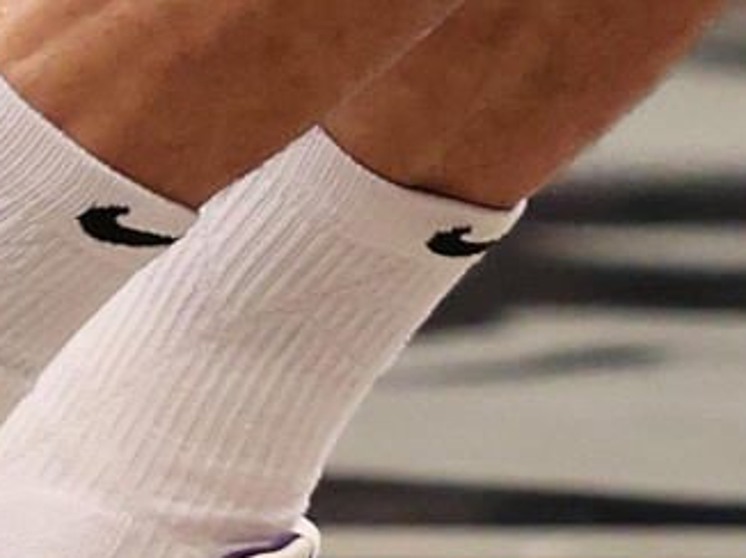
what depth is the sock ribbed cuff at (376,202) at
About 186.8 cm.
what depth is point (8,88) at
About 169.4 cm.
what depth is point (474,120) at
About 185.9 cm.
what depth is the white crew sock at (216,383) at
About 189.3 cm.
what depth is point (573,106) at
About 187.7 cm.
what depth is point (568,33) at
About 186.5 cm.
